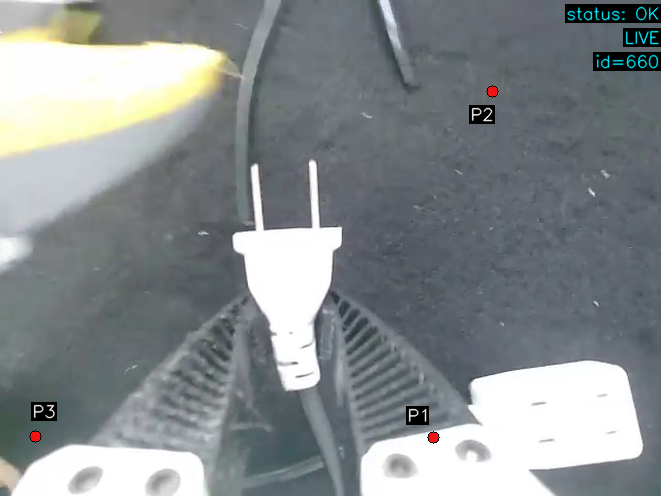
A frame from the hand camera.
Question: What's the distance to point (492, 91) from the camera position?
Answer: 199 mm

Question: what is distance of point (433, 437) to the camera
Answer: 79 mm

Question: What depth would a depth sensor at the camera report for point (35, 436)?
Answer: 174 mm

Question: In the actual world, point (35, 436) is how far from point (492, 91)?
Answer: 225 mm

